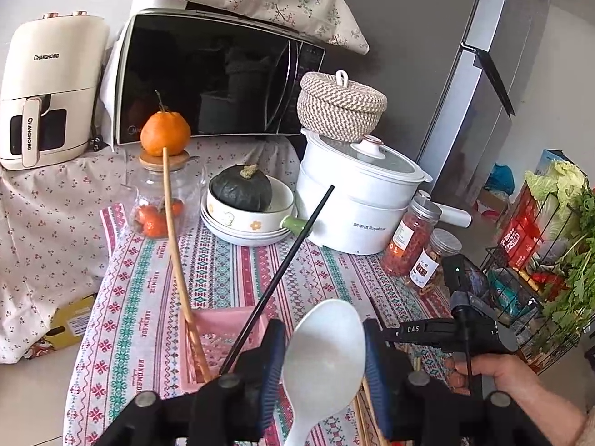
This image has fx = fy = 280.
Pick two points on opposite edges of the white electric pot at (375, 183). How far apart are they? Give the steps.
Real size ~ 21.4 cm
Edges: (356, 254), (368, 136)
Apparent size = sqrt((368 - 356)**2 + (254 - 136)**2) = 119 px
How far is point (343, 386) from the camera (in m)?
0.114
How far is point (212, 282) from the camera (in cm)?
36.8
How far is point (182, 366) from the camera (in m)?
0.172
